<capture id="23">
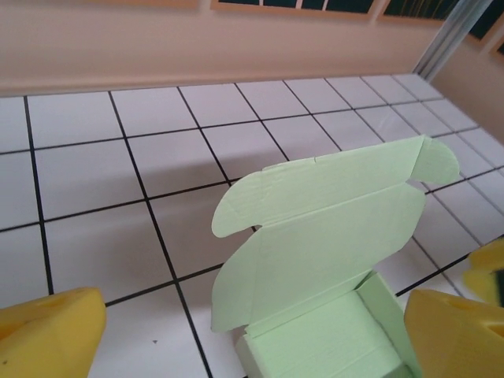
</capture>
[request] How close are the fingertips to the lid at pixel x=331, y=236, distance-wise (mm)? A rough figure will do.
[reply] 153 millimeters
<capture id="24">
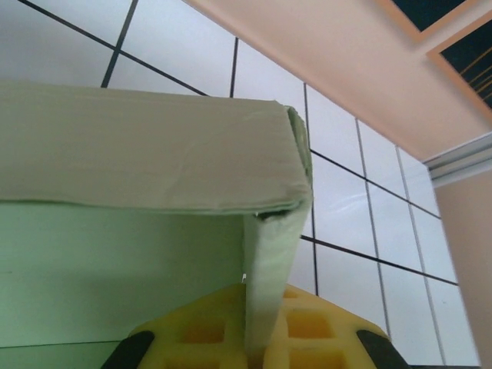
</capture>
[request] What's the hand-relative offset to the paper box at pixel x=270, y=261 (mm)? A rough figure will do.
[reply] 2 millimeters right / 39 millimeters up / 28 millimeters back
